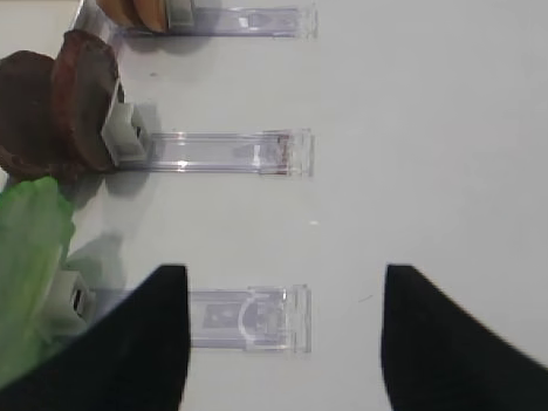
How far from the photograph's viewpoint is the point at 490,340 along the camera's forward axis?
0.088m

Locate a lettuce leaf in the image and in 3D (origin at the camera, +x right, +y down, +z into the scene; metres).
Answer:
(20, 273), at (-0.122, 0.033, 0.283)

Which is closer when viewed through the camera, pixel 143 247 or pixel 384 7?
pixel 143 247

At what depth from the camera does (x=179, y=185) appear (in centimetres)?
40.2

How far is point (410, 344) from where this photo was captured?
10.1 cm

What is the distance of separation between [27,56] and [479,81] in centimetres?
32.9

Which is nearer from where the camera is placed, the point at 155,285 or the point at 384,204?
the point at 155,285

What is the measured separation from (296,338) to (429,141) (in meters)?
0.177

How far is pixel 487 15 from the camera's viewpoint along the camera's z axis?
1.594 feet

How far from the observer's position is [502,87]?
43.7cm

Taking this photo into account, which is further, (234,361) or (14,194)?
(234,361)

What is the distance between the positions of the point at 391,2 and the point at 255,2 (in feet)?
0.400

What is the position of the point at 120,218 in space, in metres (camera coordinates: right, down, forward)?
(-0.104, 0.009, 0.390)

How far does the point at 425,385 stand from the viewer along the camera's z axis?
94 mm

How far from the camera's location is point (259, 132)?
0.426 meters

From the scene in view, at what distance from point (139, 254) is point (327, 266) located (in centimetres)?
12.1

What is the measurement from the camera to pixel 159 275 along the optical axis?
112 millimetres

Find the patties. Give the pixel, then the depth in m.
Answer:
(39, 115), 0.373 m

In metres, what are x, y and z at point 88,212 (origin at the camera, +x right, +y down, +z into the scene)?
(-0.126, 0.005, 0.394)
